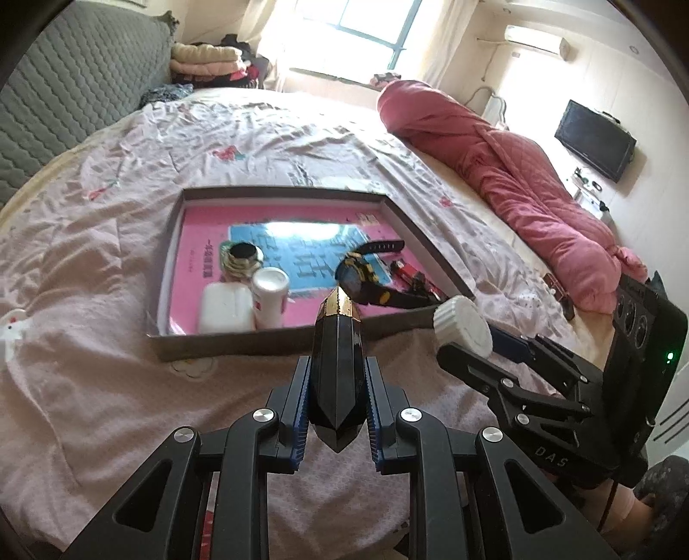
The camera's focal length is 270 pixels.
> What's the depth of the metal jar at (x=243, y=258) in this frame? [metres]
0.207 metres
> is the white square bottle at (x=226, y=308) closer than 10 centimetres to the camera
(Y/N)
N
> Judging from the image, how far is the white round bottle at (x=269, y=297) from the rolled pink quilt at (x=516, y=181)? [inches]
35.5 inches
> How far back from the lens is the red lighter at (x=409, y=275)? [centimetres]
28.8 centimetres
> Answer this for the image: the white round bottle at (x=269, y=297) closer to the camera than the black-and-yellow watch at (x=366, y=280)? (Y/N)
Y
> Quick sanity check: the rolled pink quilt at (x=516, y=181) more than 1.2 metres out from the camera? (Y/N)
N
